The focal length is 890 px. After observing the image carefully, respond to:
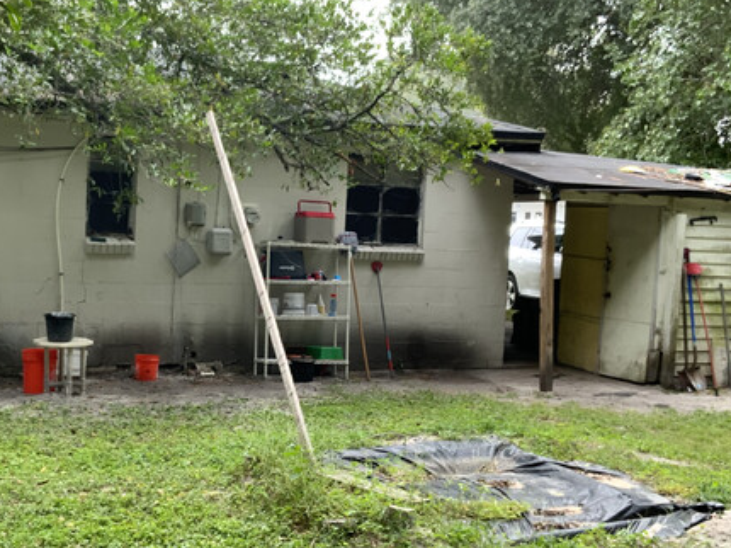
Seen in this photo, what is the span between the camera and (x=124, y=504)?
180 inches

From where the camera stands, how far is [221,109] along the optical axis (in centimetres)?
803

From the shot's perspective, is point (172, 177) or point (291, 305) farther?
point (291, 305)

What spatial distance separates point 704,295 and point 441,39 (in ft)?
13.7

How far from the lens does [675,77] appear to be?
1444 cm

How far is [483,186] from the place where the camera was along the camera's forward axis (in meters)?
10.7

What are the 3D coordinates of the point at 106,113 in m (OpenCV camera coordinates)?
(-2.42, -1.50, 8.20)

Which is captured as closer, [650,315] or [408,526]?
[408,526]

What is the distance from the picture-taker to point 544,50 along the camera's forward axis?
1874 centimetres

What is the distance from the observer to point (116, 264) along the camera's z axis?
9.13 metres

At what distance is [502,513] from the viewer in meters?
4.58

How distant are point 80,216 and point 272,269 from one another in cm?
206

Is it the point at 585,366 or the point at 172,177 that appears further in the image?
the point at 585,366

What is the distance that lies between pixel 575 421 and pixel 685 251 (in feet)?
10.3

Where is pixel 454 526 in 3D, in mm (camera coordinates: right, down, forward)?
(425, 1220, 4328)

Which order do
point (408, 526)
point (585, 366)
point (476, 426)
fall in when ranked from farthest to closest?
point (585, 366) > point (476, 426) > point (408, 526)

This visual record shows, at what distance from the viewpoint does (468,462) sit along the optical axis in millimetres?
5745

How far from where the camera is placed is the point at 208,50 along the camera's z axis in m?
8.27

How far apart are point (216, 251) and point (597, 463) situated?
4.85m

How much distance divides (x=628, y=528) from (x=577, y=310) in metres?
7.07

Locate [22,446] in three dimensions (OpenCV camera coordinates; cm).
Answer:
(-231, 116, 583)

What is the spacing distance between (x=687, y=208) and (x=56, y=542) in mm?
8023

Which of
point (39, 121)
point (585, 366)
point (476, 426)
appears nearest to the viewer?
point (476, 426)
